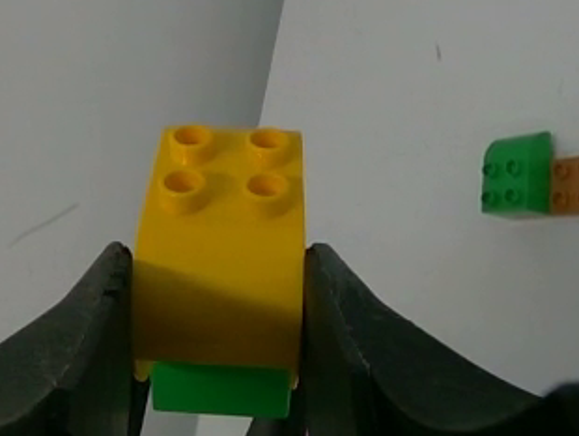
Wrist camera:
From the lens, the surface at [0, 317] is about sixty-nine centimetres away.
Looking at the surface at [536, 116] and the surface at [68, 360], the camera sits closer to the surface at [68, 360].
The distance from the camera to the surface at [462, 186] comes out to forty-eight centimetres.
distance from the surface at [557, 150] to the surface at [167, 227] is roughly thirty-four centimetres
Along the optical axis, the surface at [557, 150] is offset behind the surface at [167, 227] by twenty-eight centimetres.
